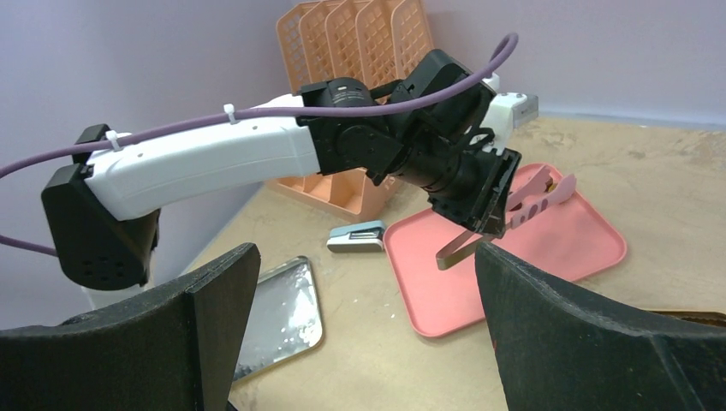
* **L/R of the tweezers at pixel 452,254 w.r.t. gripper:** Right
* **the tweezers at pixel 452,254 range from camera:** 0.459 m
